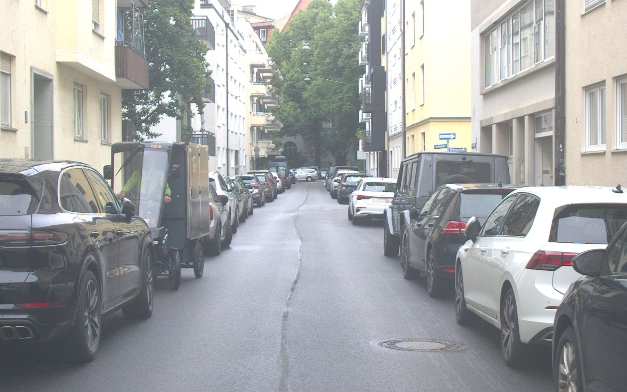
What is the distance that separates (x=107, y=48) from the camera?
30.0 metres

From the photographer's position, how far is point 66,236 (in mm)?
8350

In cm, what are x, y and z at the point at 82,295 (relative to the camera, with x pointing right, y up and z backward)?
(-173, -78, -847)

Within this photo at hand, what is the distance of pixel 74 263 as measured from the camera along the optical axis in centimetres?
846

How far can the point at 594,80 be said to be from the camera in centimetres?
2248

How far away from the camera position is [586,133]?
910 inches

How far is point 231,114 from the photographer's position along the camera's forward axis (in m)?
79.1

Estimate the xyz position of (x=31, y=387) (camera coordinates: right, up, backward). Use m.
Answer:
(-2.04, -1.41, -8.16)

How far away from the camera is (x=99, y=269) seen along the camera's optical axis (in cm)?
920

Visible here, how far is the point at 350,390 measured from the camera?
308 inches

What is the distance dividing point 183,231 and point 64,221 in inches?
294

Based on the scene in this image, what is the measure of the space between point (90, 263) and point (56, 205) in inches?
20.9

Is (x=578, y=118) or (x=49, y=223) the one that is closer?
(x=49, y=223)

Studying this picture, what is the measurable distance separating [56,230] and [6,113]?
14.2 m

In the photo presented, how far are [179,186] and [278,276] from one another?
211cm

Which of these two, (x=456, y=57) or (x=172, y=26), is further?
(x=456, y=57)

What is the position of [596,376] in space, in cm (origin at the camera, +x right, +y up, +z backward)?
(161, -103, -632)

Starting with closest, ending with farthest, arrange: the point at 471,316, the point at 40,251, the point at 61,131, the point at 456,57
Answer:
the point at 40,251
the point at 471,316
the point at 61,131
the point at 456,57

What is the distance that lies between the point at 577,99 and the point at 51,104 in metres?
12.2

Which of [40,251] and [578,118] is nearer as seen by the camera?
[40,251]

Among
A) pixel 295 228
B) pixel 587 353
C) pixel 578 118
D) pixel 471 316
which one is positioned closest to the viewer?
pixel 587 353

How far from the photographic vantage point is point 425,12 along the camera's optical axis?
60.0 metres

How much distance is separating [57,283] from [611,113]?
1544 centimetres
